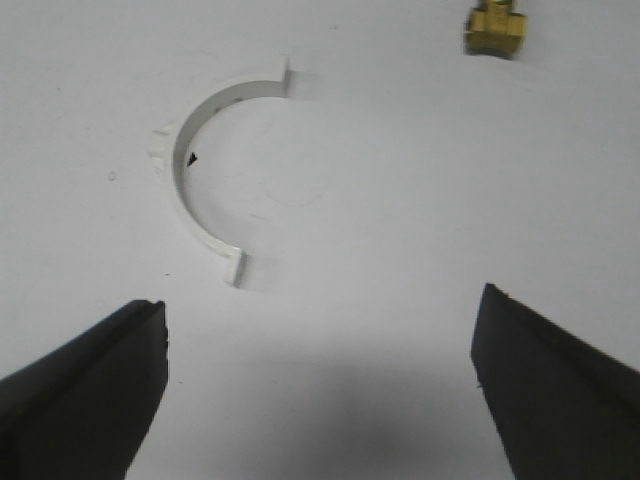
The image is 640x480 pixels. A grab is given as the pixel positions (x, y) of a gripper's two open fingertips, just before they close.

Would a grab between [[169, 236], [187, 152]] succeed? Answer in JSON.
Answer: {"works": false, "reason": "finger_hits_object"}

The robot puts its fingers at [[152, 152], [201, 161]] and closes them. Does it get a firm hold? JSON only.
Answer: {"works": true}

